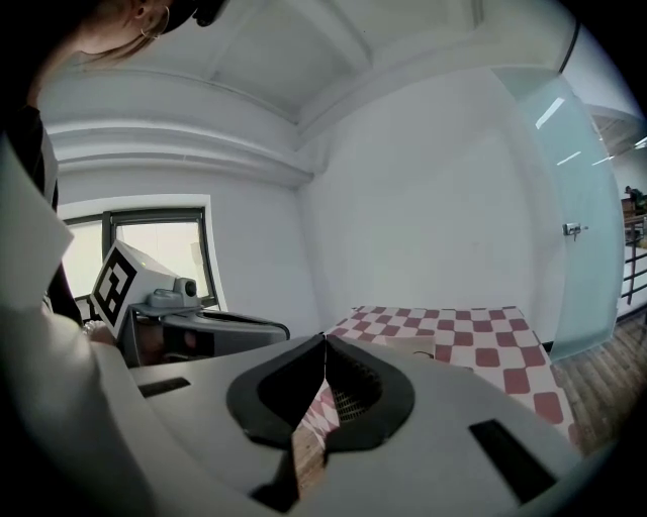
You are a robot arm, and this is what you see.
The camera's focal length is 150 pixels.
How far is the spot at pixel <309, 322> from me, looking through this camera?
That's 1815 millimeters.

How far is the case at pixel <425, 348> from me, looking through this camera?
That's 376 millimeters.

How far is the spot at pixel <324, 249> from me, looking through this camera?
That's 1750 millimeters.

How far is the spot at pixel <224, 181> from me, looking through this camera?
That's 1221 millimeters.

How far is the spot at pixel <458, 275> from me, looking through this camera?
That's 956 millimeters.

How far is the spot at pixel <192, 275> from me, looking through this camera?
That's 1180 millimeters.

